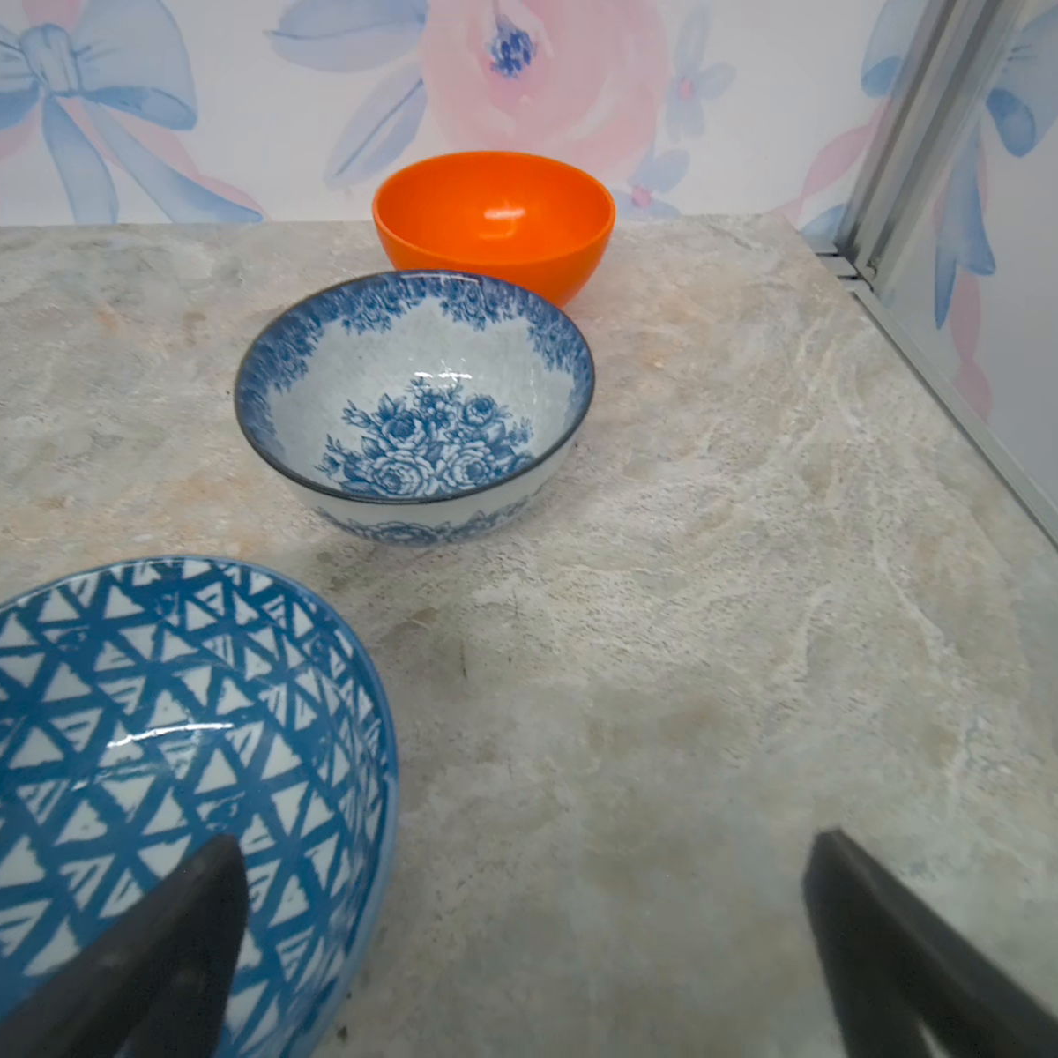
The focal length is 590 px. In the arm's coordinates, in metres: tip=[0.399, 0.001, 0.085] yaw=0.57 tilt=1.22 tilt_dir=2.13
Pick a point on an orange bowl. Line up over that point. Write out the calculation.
Orange bowl: at (504, 214)
Going straight down, the gripper lands at: (512, 960)
Offset right in the picture ~ -0.007 m
Offset up in the picture ~ 0.298 m
Picture right, in the arm's axes = (cos(yaw), sin(yaw)) = (cos(0.57), sin(0.57)) = (0.842, 0.540)
Picture up, in the arm's axes = (-sin(yaw), cos(yaw)) = (-0.540, 0.842)
Move = offset right * picture right + offset up * picture up = -0.007 * (0.842, 0.540) + 0.298 * (-0.540, 0.842) = (-0.167, 0.247) m
New position = tip + move = (0.399, 0.001) + (-0.167, 0.247) = (0.232, 0.248) m
Distance to move = sqrt((-0.167)**2 + 0.247**2) = 0.298 m
Lined up before the move (within 0.02 m)? 0.298 >= 0.02, so no
